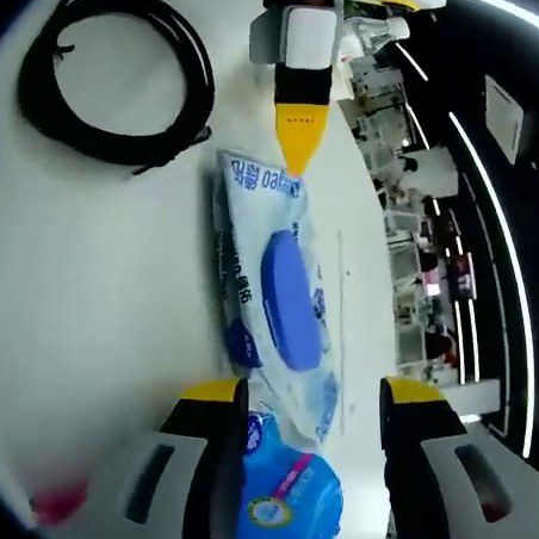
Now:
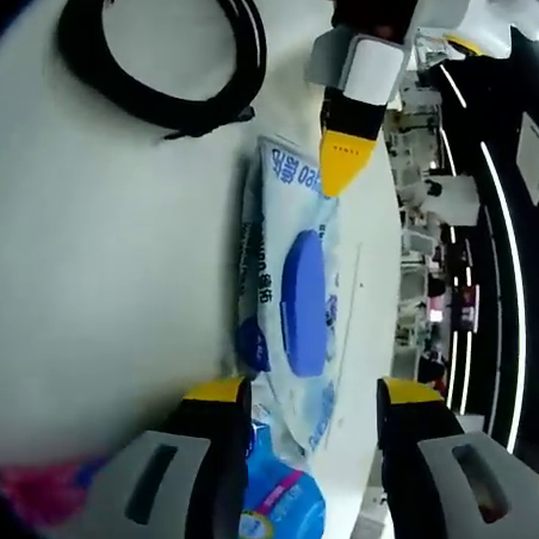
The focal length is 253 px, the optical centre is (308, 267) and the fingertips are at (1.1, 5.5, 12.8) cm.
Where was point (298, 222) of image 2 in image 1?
[269, 224]
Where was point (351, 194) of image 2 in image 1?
[319, 183]
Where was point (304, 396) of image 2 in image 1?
[304, 389]
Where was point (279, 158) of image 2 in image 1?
[239, 167]
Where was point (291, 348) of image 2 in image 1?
[282, 344]
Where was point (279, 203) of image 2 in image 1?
[246, 209]
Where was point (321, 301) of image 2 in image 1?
[306, 296]
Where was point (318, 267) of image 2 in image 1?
[298, 264]
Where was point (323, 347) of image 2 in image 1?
[317, 340]
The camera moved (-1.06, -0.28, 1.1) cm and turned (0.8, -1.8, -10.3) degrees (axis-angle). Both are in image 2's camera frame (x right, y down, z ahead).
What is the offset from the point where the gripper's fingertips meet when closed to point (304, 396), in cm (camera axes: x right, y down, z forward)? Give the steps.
Match in image 1: (304, 389)
Lens distortion: too large to triangulate
Depth ≈ 15.1 cm
Right of the camera ≈ -0.3 cm
Down from the camera ≈ 8.5 cm
From the fingertips = (right, down, depth) − fingertips = (-0.3, 8.5, 15.1) − (1.1, 5.5, 12.8) = (-1.4, 3.0, 2.3) cm
Would the fingertips close on that exact spot? no
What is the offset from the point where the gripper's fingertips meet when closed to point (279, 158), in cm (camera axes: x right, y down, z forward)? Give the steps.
Match in image 1: (239, 167)
Lens distortion: too large to triangulate
Depth ≈ 13.4 cm
Right of the camera ≈ -1.7 cm
Down from the camera ≈ -6.3 cm
From the fingertips = (right, down, depth) − fingertips = (-1.7, -6.3, 13.4) − (1.1, 5.5, 12.8) = (-2.8, -11.8, 0.6) cm
Would the fingertips close on that exact spot? no
